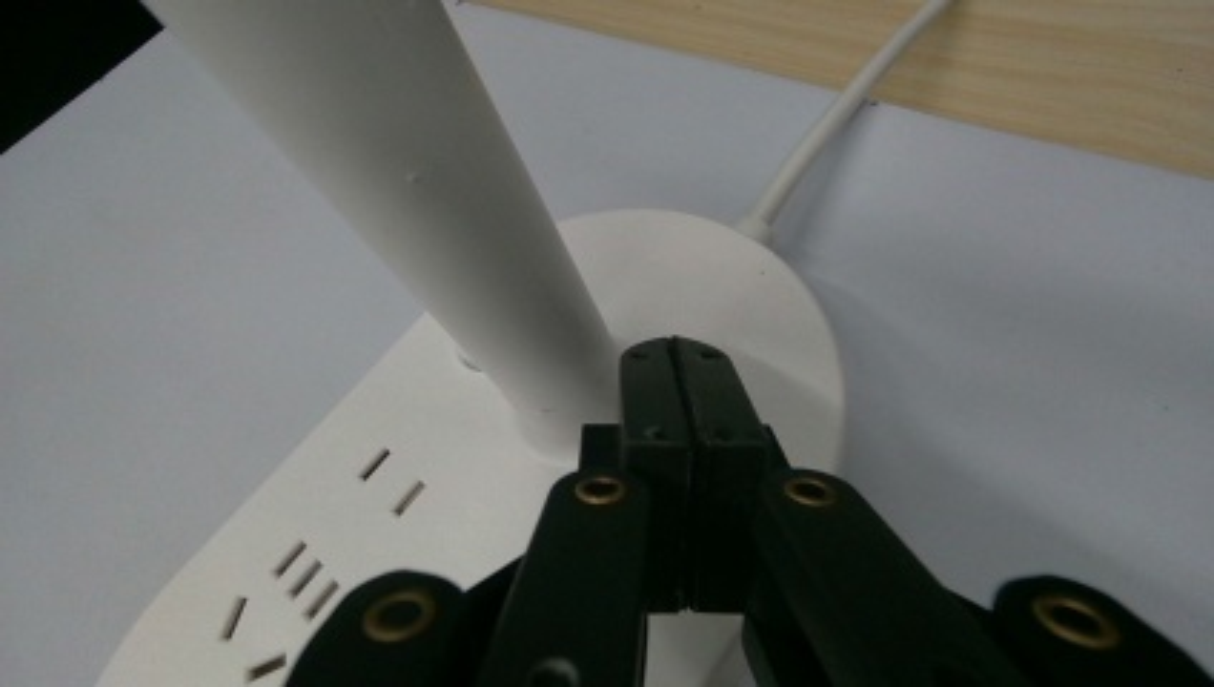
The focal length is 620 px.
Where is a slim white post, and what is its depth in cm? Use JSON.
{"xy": [347, 72], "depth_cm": 5.5}
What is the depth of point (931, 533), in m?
0.121
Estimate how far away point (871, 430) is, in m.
0.135
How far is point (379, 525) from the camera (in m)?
0.123
